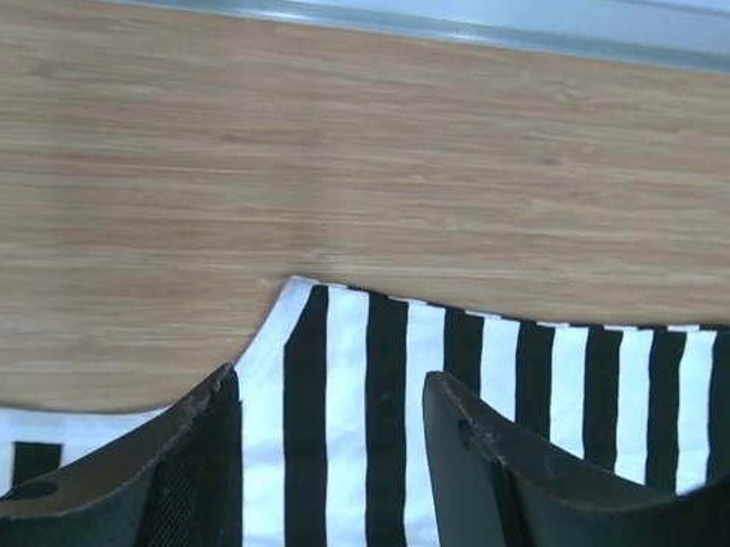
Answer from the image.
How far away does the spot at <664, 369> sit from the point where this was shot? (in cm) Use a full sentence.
In this image, the depth of the spot at <664, 369> is roughly 31.1 cm.
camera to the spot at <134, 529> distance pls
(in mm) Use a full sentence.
The spot at <134, 529> has a depth from the camera of 65 mm.
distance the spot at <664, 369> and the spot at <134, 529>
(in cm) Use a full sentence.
The 3D distance between the spot at <664, 369> and the spot at <134, 529> comes to 30.9 cm.
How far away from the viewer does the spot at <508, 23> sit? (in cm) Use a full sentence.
The spot at <508, 23> is at a depth of 28.9 cm.
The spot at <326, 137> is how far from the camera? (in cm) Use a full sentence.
The estimated depth of the spot at <326, 137> from the camera is 26.9 cm.
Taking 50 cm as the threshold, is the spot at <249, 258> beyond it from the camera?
no
